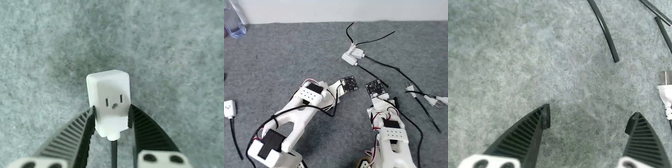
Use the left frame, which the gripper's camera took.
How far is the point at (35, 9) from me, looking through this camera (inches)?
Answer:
5.7
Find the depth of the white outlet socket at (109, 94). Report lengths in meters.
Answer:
0.117
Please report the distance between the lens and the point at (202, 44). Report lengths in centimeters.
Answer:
12.2
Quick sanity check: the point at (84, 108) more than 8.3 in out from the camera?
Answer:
Nope
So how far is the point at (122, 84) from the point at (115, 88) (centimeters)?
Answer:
0.6
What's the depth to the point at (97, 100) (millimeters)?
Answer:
116
